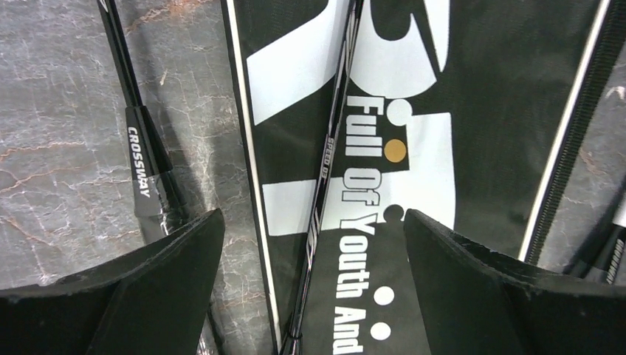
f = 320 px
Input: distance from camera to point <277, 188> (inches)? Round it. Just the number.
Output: 6
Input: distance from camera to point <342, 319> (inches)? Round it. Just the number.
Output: 7
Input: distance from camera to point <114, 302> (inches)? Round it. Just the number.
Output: 3
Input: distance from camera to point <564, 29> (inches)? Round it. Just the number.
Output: 6
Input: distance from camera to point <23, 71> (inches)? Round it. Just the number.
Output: 6
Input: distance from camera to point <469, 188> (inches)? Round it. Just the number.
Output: 7
